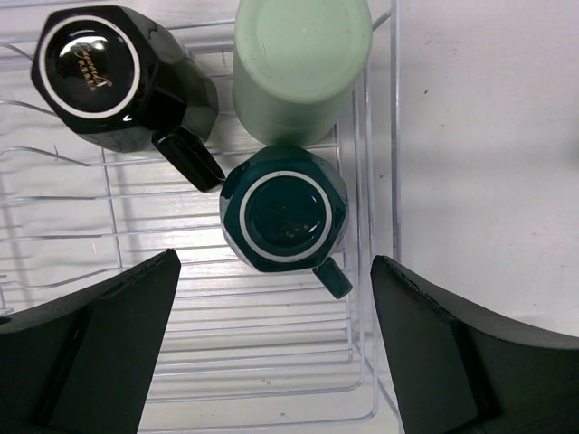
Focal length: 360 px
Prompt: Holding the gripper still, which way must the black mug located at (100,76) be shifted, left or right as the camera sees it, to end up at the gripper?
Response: right

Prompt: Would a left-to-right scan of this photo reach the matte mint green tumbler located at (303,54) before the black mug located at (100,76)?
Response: no

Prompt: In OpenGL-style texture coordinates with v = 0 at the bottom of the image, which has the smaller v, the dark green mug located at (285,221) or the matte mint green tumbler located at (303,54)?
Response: the dark green mug

